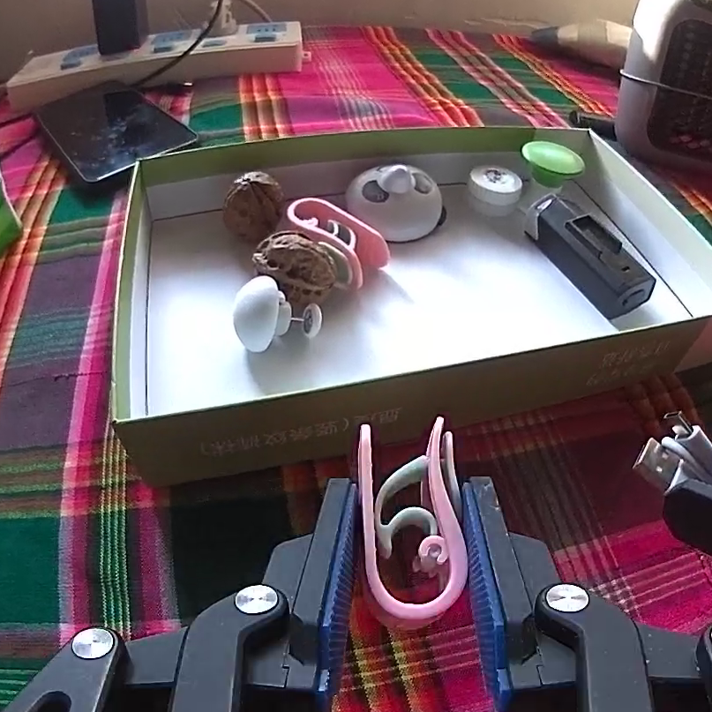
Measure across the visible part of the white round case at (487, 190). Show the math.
True size: about 2.6 cm
Opposite edges: (467, 188), (521, 194)
Apparent size = sqrt((521 - 467)^2 + (194 - 188)^2) = 54 px
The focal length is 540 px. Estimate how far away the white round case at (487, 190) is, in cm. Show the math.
Depth = focal length * true size / apparent size = 540 * 2.6 / 54 = 26.0 cm
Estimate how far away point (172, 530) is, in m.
0.14
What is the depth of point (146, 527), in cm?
14.4
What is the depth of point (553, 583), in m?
0.08
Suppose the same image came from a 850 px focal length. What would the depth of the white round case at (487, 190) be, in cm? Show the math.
Depth = focal length * true size / apparent size = 850 * 2.6 / 54 = 40.9 cm
